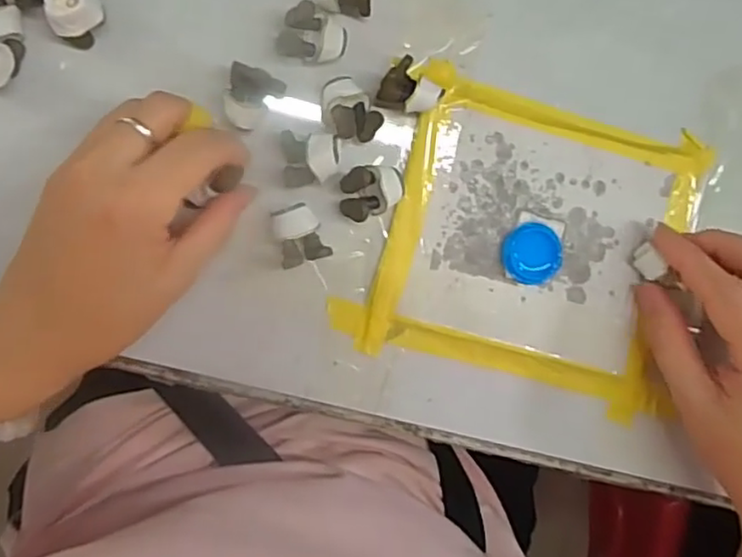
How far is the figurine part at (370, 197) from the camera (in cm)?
30.2
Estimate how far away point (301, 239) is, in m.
0.289
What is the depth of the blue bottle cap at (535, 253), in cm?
31.6
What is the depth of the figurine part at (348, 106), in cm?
30.2
